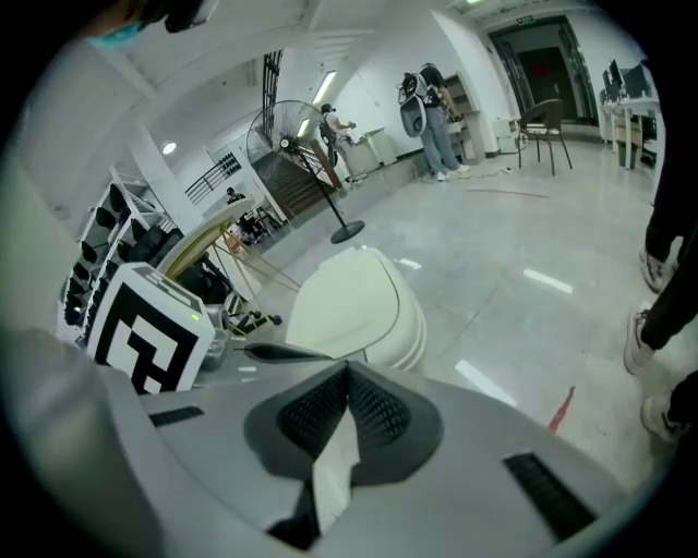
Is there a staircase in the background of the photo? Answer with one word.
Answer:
Yes
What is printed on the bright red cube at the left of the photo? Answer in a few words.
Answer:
The cube is white, with a black marker pattern.
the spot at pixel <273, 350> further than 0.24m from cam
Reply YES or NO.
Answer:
NO
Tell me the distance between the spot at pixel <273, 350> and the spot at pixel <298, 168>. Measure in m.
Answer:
4.3
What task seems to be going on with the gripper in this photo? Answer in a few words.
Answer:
Gripping a thin, pale item
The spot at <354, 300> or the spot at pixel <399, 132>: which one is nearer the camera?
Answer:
spot at <354, 300>
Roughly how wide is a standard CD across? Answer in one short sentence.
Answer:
A standard CD is about 12 centimetres across.
